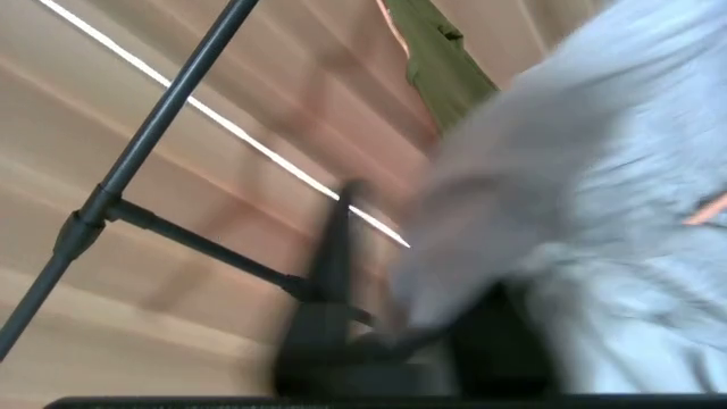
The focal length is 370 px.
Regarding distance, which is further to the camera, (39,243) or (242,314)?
(242,314)

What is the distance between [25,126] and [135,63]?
17.7 centimetres

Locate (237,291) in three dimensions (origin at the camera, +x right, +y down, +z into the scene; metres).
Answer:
(-0.278, 0.197, 0.852)

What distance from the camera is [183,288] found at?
773mm

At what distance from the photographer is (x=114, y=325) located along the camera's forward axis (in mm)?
733

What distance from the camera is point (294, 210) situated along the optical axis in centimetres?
81.9

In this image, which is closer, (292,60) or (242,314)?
(292,60)

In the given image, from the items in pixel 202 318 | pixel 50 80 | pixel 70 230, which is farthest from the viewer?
pixel 202 318

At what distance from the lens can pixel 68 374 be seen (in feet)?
2.36

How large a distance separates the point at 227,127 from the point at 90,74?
0.21 m

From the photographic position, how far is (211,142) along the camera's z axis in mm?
677

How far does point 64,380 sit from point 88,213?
55.5 centimetres

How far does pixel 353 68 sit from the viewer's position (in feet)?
2.45

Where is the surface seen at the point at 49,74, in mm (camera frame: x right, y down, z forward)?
(-439, -187, 521)

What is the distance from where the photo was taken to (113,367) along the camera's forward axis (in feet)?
2.51

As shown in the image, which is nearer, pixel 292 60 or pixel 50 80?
pixel 50 80

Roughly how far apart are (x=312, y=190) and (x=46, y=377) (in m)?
0.62

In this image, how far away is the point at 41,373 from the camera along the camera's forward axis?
2.274 ft

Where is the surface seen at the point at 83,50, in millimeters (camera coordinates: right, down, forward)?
(-393, -222, 524)

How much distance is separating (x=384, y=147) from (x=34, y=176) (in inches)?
24.97

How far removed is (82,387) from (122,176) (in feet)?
2.05

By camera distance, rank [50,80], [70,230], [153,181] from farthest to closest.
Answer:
[153,181]
[50,80]
[70,230]

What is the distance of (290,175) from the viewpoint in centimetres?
77.6
